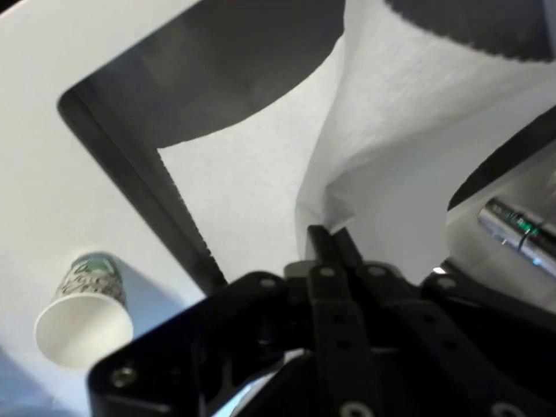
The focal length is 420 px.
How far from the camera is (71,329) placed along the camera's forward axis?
16.65 inches

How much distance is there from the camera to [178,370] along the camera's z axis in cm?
8.7

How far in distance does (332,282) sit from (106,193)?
39.2 centimetres

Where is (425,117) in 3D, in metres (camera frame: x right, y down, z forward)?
(0.054, -0.034, 0.162)

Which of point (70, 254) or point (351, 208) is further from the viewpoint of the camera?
point (70, 254)

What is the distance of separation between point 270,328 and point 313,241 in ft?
0.14

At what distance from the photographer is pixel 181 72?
0.45 meters

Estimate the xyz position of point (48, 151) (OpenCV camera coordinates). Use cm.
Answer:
(-23.7, -5.9, 42.4)

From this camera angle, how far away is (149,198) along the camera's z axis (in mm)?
484

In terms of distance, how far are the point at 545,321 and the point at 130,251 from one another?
1.462 feet

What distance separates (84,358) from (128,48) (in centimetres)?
31.7

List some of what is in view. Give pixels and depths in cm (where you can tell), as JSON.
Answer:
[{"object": "paper towel", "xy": [257, 196]}, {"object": "sink", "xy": [233, 69], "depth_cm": 47.1}]

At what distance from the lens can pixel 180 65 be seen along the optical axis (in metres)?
0.45

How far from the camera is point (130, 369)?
0.09m

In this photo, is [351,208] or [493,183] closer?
[351,208]

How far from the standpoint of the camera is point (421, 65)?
0.15 meters

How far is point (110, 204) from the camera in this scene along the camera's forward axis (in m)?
0.46

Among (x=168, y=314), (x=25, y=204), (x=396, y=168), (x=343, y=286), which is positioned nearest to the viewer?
(x=343, y=286)
